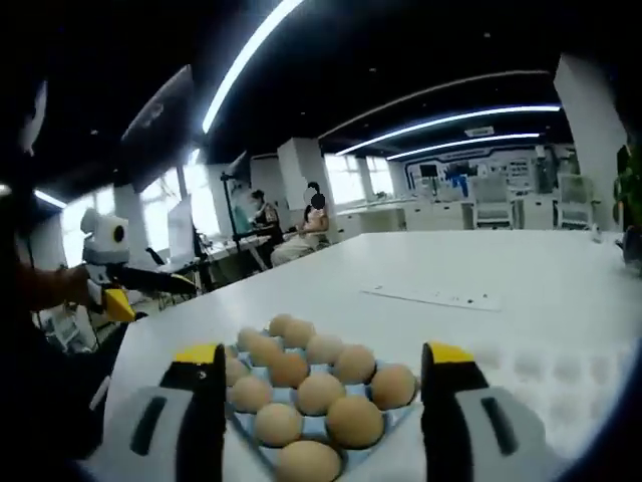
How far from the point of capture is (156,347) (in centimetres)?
31.4

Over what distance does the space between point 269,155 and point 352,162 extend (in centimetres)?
242.1

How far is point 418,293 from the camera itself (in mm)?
374

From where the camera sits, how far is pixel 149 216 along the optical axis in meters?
3.250

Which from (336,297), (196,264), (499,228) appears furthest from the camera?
(499,228)

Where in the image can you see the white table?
[541,291]

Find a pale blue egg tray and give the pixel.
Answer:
[246,425]

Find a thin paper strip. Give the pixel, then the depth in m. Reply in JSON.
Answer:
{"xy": [431, 296], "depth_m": 0.349}

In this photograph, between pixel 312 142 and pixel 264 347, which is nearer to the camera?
pixel 264 347

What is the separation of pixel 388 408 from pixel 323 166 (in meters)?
4.849

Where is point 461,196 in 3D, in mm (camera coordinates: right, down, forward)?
(1649, -627, 2074)

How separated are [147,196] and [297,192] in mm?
3342

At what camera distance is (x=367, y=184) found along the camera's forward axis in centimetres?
595.7

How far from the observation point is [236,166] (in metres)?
1.748

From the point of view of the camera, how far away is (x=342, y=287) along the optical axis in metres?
0.495

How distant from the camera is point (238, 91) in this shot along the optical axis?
2.192 m

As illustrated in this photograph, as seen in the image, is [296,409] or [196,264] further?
[196,264]

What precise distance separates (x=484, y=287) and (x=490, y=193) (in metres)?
2.083

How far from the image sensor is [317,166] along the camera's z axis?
174.18 inches

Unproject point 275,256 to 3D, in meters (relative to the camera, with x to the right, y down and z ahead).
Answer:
(-0.519, 0.083, 2.233)
